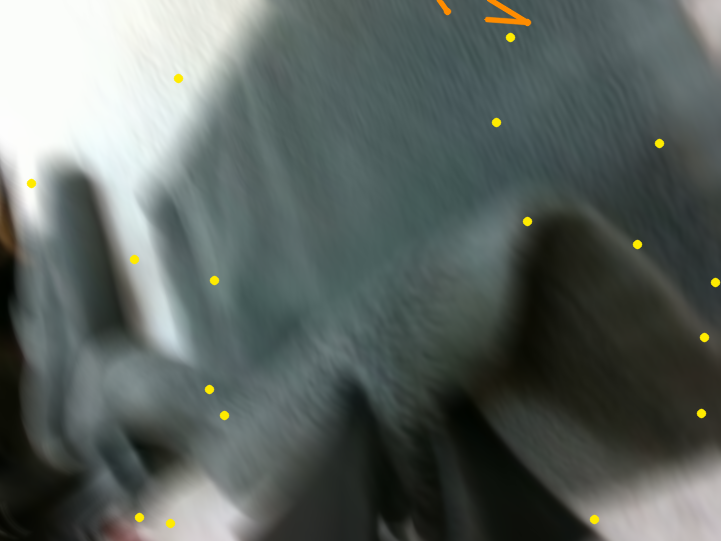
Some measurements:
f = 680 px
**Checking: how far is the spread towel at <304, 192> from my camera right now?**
10.3 inches.

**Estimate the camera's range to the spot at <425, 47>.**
7.5 inches.

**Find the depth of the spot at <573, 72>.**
6.3 inches.

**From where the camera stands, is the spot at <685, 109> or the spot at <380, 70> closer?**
The spot at <685, 109>.

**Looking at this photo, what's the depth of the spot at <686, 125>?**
5.5 inches.

